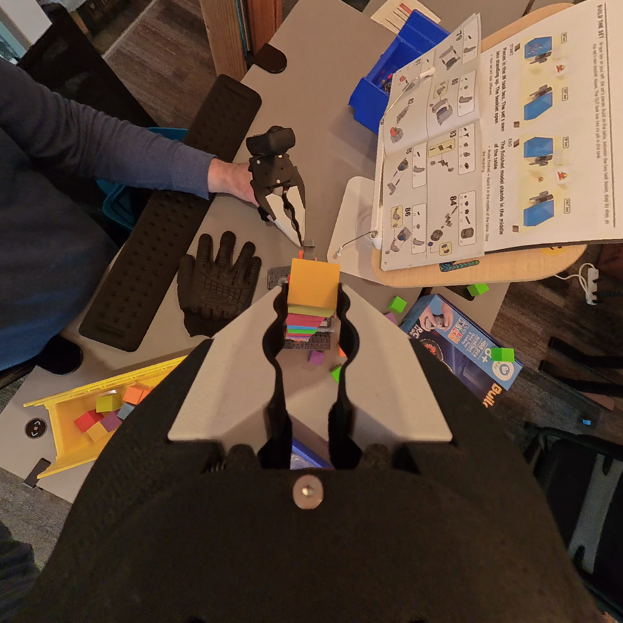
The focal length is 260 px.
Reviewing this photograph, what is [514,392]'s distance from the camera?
1696 mm

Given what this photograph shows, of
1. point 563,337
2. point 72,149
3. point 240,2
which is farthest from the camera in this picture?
point 563,337

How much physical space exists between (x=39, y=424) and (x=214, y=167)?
21.68 inches

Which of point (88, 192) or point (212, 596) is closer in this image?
point (212, 596)

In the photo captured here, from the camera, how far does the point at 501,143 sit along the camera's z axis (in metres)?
0.32

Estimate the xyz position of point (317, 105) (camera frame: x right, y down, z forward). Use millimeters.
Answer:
(13, -478, 606)

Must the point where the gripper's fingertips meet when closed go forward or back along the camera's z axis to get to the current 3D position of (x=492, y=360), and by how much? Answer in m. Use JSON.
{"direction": "forward", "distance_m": 0.357}

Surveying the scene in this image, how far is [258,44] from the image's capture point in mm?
789

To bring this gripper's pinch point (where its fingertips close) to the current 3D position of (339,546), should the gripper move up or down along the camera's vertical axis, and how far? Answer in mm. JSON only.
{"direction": "down", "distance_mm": 53}

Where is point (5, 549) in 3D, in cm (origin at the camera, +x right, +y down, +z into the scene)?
(-28.3, 22.1, 24.2)

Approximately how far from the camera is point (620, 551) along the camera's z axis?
854 mm

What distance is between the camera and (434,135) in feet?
1.20

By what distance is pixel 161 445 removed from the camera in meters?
0.06

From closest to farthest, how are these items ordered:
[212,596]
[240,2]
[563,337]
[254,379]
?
1. [212,596]
2. [254,379]
3. [240,2]
4. [563,337]

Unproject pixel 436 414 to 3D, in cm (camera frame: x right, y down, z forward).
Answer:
(3.3, 2.7, 6.8)

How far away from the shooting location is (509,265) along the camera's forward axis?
0.29 m

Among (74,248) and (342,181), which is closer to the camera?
(74,248)

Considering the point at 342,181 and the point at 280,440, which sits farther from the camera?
the point at 342,181

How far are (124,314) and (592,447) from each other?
1.66 m

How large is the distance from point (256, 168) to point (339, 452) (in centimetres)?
52.2

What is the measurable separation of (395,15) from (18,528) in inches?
115.19

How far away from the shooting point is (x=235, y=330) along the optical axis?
0.10 meters

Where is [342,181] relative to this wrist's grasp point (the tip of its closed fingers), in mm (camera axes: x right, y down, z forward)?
(70, -277, 436)

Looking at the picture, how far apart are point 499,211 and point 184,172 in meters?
0.50

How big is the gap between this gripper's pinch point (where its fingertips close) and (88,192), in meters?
0.91

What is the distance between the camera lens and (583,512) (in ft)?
3.22

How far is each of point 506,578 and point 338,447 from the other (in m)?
0.50
